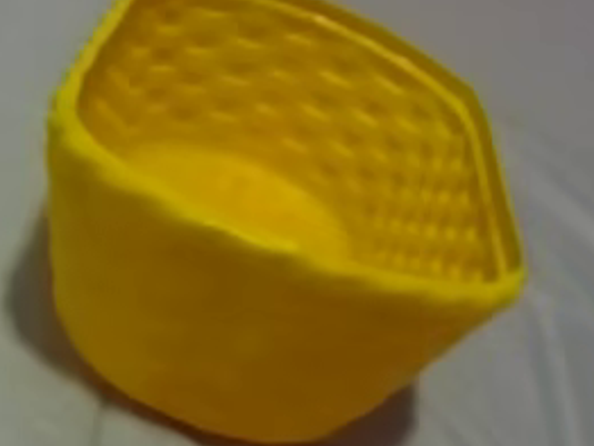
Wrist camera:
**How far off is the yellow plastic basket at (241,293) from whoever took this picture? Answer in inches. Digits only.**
10.8

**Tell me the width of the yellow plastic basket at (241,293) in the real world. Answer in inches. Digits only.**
6.2

